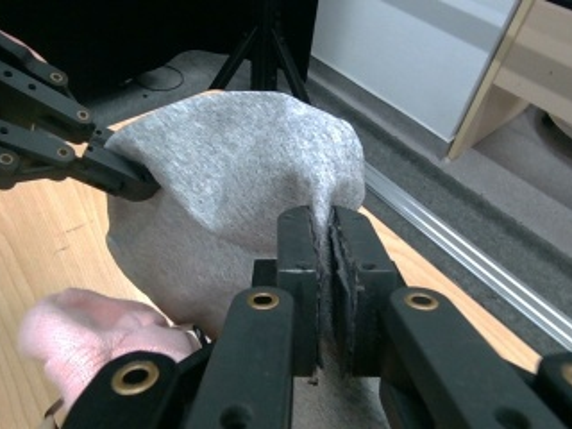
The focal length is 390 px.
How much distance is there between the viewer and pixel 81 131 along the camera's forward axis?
7.33 inches

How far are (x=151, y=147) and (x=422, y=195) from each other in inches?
49.82

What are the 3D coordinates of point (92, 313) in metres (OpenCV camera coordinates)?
(-0.094, 0.048, 0.187)

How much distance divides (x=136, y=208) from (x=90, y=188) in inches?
11.49

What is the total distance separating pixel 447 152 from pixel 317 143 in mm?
1446

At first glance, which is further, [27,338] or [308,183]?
[27,338]

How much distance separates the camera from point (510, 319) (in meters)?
1.06

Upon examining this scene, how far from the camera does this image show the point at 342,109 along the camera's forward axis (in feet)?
5.30

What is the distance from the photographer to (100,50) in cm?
130.6

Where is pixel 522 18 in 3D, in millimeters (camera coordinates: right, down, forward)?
(658, -543, 1067)

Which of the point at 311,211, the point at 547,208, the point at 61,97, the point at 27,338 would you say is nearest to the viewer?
the point at 311,211

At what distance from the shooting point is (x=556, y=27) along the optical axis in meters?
1.02

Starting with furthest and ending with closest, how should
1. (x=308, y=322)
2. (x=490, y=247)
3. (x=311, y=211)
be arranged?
(x=490, y=247) > (x=311, y=211) > (x=308, y=322)

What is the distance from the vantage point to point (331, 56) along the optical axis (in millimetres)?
1663

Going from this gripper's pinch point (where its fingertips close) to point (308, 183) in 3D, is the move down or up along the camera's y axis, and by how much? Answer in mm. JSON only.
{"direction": "up", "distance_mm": 18}

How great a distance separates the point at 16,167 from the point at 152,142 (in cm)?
5.4

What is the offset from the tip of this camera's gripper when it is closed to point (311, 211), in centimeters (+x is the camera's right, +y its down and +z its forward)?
(-0.2, -0.9, -0.3)

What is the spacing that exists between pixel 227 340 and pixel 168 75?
71.18 inches

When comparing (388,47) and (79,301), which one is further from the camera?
(388,47)

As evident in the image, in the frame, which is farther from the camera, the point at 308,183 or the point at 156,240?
the point at 156,240

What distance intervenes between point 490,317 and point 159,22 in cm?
142.1

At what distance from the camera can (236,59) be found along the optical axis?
4.800 feet

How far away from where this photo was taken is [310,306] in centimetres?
7.9

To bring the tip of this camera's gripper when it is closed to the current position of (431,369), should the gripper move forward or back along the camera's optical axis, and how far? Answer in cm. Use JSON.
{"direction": "back", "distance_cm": 5.8}

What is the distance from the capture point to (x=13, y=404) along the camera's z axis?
1.001ft

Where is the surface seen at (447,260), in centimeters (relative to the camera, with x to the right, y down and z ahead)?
(49.0, 13.8, 116.9)

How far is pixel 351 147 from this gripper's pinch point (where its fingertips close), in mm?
38
